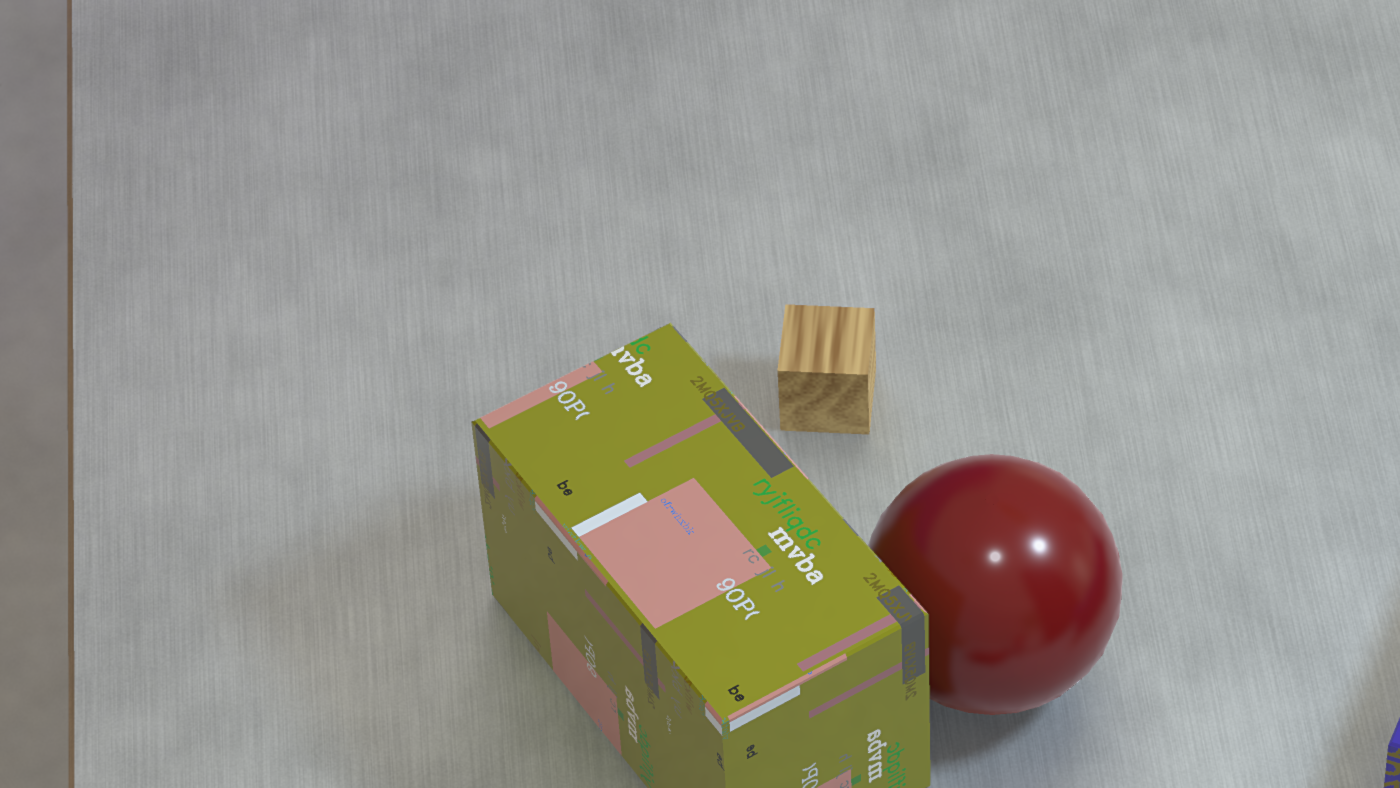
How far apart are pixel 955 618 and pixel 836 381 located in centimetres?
12.4

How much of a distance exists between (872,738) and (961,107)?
10.90 inches

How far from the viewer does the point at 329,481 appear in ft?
4.525

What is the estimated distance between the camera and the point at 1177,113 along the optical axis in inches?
57.65

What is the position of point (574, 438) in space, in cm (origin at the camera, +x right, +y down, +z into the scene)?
(-3.4, 1.2, 128.5)

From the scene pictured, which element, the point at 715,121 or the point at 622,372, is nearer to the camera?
the point at 622,372

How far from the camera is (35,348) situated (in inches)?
89.82

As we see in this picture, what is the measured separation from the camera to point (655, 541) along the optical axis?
49.58 inches

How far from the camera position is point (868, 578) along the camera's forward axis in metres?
1.248

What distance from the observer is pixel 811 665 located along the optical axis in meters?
1.229

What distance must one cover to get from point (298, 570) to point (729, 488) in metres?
0.152

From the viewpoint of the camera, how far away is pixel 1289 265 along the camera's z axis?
4.657ft

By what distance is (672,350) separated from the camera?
1305mm

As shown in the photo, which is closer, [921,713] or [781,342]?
[921,713]

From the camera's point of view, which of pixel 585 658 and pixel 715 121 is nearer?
pixel 585 658

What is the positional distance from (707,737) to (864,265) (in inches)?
9.33

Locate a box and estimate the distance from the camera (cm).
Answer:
(699, 583), 124.9 cm

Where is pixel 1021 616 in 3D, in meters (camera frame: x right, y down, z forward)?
(0.086, 0.059, 1.262)
